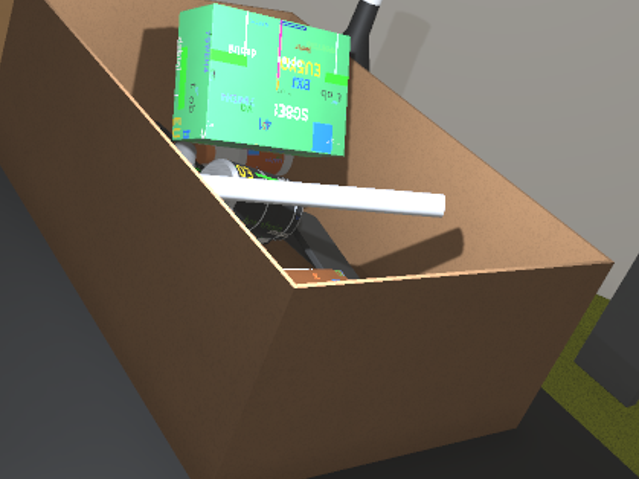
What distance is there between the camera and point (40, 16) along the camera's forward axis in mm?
1000

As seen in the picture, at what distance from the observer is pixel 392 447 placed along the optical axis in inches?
35.28

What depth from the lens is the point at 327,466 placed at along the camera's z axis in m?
0.85

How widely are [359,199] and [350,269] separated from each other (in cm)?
15.6

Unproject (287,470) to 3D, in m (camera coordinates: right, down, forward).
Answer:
(-0.028, 0.199, 0.813)

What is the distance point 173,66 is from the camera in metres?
1.23

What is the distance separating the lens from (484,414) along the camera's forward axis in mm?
964

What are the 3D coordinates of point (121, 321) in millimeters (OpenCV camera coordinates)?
(-187, 77, 873)

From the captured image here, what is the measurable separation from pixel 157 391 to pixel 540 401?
47.9 centimetres

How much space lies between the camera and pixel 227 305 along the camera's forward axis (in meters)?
0.74

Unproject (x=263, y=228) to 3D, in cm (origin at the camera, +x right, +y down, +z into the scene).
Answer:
(-6.3, -1.3, 103.9)

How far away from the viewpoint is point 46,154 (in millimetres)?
995

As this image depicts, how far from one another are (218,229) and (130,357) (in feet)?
0.63

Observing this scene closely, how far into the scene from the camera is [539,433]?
1034mm

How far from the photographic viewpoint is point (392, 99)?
1.15 meters
